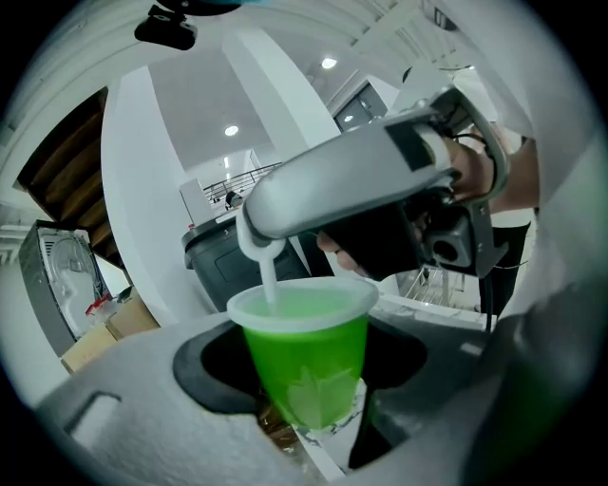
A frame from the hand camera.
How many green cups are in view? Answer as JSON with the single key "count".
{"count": 1}
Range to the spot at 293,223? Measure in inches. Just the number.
2.6
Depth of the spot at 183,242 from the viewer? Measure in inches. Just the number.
21.4
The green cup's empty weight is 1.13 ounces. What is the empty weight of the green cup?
1.13 ounces
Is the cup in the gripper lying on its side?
No, it's upright
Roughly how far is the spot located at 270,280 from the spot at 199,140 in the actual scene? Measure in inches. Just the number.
226.6
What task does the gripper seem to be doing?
Gripping or moving a cup
